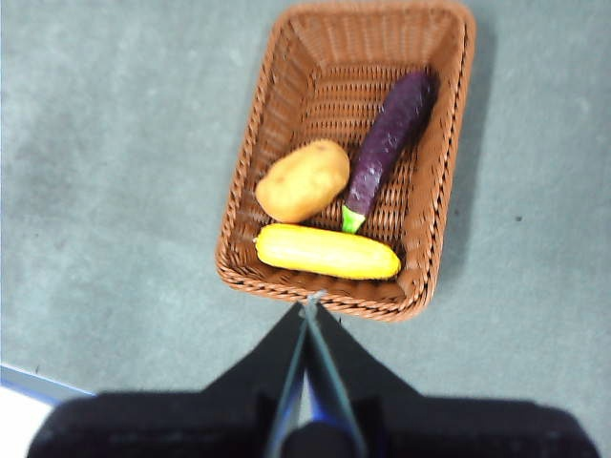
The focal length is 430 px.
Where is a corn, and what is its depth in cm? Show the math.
Pixel: (326, 250)
Opposite edges: (254, 240), (400, 264)
Apparent size = √((400 − 254)² + (264 − 240)²) = 148 px
Actual size ≈ 13.4 cm
Depth = focal length × actual size ÷ apparent size = 430 × 13.4 ÷ 148 = 38.9 cm
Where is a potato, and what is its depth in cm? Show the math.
Pixel: (303, 180)
Opposite edges: (262, 208), (348, 156)
Apparent size = √((348 − 262)² + (208 − 156)²) = 100 px
Actual size ≈ 9.2 cm
Depth = focal length × actual size ÷ apparent size = 430 × 9.2 ÷ 100 = 39.6 cm
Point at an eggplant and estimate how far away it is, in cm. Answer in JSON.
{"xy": [390, 143], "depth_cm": 39.6}
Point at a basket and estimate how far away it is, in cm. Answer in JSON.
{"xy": [434, 162], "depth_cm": 37.4}
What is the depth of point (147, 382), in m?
0.448
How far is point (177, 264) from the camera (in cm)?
47.1
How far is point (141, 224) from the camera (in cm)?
49.4
